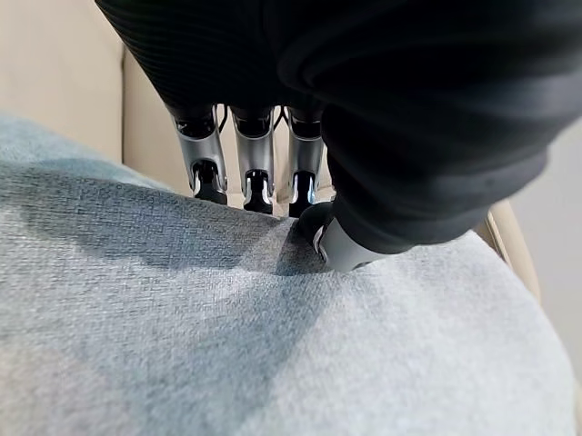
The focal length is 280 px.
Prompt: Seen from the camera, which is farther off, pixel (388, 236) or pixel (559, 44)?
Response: I'd go with pixel (388, 236).

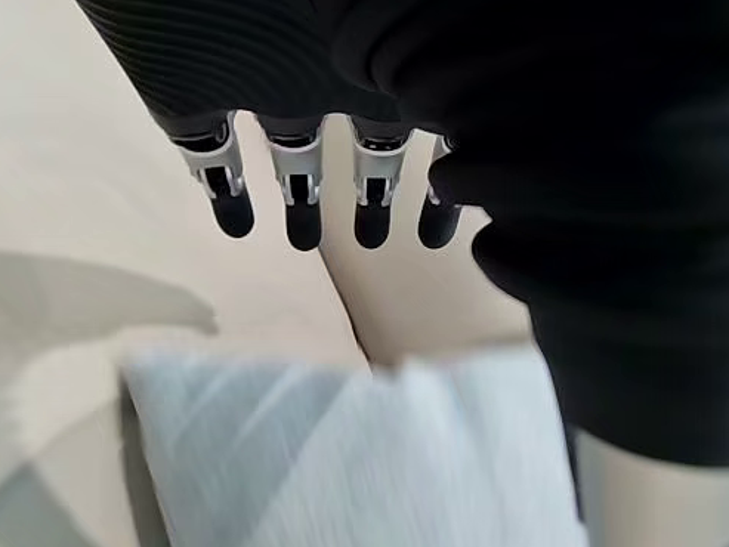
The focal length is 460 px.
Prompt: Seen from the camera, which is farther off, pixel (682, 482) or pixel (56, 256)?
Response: I'd go with pixel (56, 256).

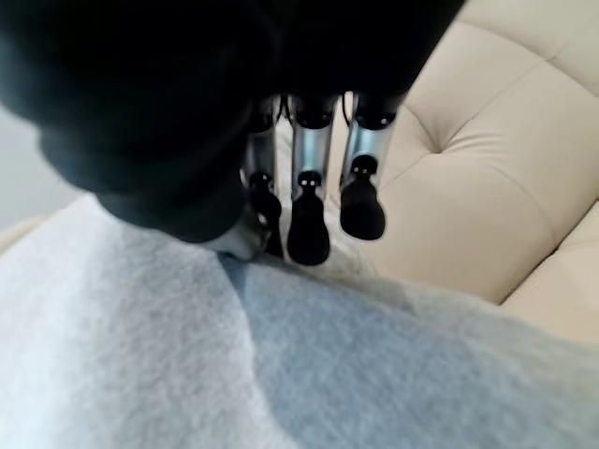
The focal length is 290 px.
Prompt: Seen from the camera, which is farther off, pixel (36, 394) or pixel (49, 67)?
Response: I'd go with pixel (36, 394).

